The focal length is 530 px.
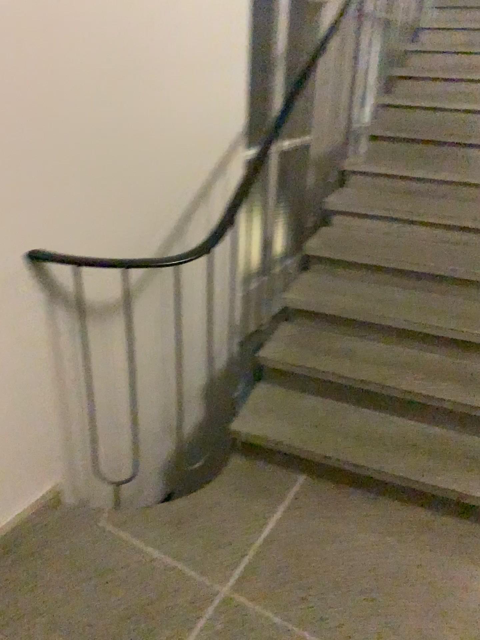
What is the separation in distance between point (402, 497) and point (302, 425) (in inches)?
17.6

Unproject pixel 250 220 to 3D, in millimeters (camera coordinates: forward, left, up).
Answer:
(2648, -55, 463)

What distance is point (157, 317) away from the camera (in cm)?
221

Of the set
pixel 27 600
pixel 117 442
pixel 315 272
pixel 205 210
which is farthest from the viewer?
pixel 315 272

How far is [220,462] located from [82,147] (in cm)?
190

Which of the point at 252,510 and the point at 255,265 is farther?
the point at 255,265

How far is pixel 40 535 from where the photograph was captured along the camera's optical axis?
1742 millimetres

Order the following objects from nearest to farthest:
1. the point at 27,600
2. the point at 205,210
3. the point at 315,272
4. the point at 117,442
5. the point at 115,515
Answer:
the point at 27,600 < the point at 115,515 < the point at 117,442 < the point at 205,210 < the point at 315,272

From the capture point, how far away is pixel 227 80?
2238mm

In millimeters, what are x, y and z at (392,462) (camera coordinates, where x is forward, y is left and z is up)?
(1937, -559, -544)

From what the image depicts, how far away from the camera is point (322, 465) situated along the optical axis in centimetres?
204

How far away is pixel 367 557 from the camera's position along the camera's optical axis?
1714 millimetres

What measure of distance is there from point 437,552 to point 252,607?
2.12 feet

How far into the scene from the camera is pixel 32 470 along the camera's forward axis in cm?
176

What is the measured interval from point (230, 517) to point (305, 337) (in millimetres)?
876

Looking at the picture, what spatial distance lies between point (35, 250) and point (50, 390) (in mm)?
479

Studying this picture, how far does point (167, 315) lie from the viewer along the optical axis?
7.45 ft

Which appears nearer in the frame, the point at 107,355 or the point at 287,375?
the point at 107,355

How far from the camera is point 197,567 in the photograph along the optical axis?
165cm

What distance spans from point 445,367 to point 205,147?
134 centimetres

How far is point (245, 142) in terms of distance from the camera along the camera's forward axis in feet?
8.33

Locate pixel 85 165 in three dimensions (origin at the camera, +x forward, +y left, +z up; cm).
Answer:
(164, 47, 46)

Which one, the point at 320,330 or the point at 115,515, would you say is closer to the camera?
the point at 115,515
